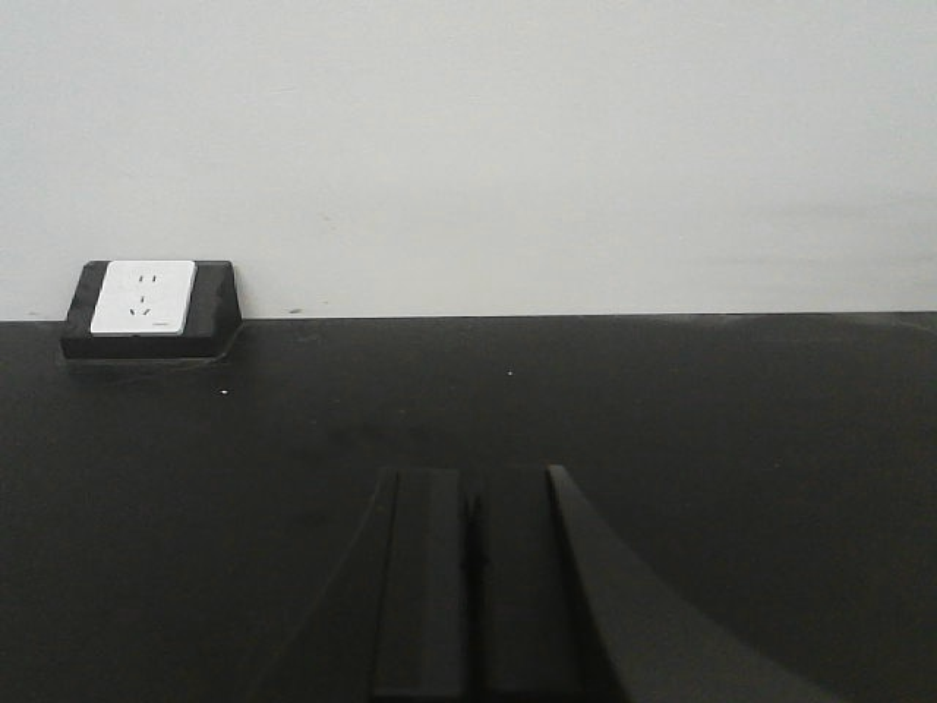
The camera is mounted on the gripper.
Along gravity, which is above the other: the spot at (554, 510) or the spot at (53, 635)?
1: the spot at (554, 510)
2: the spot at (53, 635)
1

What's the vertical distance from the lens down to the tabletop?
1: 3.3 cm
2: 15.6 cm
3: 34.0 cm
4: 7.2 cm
3

